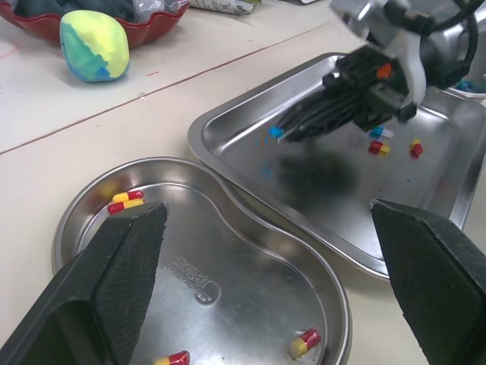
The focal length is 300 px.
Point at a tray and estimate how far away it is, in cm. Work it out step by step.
Location: (321, 184)
Edges: (207, 113), (469, 203)
Size in the image = √((469 - 207)² + (203 - 113)²) = 277 px
Real size ≈ 21.6 cm
Distance from the camera = focal length · real size / size in the image = 300 · 21.6 / 277 = 23.4 cm
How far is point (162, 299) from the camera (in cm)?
16.4
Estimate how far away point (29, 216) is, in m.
0.187
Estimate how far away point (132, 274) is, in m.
0.071
